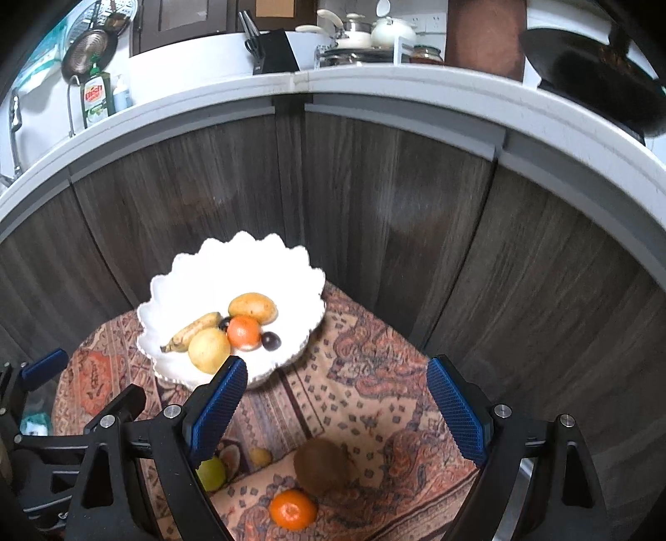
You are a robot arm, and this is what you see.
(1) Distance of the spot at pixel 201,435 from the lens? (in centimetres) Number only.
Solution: 6.3
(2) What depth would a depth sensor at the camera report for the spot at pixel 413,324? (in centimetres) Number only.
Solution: 37.8
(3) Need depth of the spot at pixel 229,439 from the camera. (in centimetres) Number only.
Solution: 25.1
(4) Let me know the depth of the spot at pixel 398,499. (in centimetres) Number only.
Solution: 20.1
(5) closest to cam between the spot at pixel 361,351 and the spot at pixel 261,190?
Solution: spot at pixel 361,351
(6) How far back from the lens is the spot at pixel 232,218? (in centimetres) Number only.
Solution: 47.8
